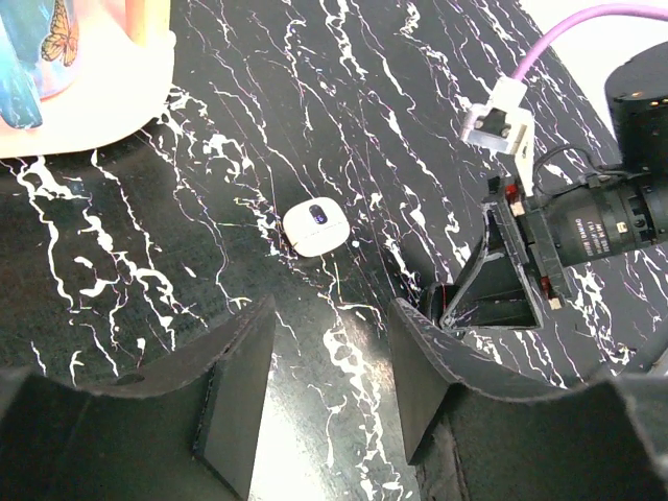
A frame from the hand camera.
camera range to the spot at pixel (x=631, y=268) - 52.1 cm
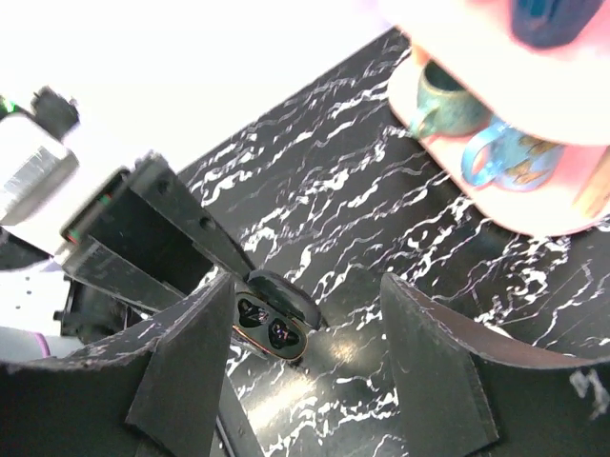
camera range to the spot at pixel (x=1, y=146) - 14.4 cm
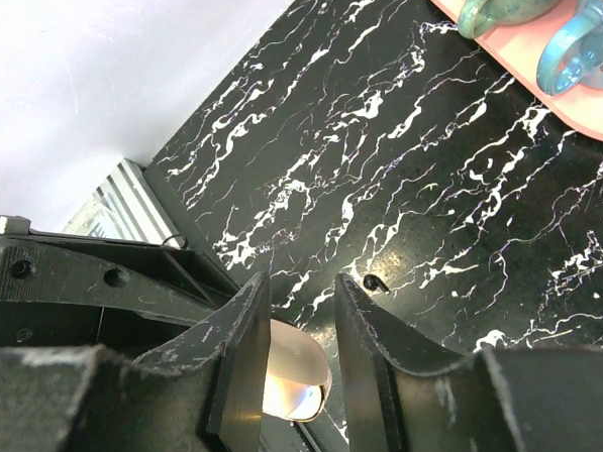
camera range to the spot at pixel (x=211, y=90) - 64.2 cm
